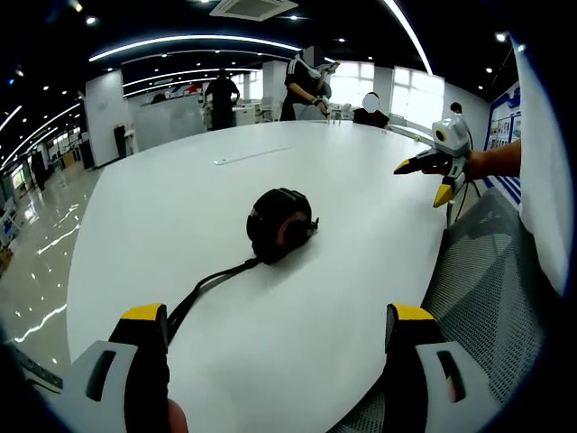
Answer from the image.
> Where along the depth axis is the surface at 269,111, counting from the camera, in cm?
461.1 cm or so.
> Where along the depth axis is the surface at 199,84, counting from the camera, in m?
Close to 4.932 m.
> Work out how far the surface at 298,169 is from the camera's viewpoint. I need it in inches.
21.1 in.
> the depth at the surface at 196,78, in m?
The camera is 4.765 m from the surface at 196,78.
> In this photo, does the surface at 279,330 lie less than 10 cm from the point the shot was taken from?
no
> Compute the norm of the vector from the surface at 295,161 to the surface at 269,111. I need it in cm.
490.6 cm or so.
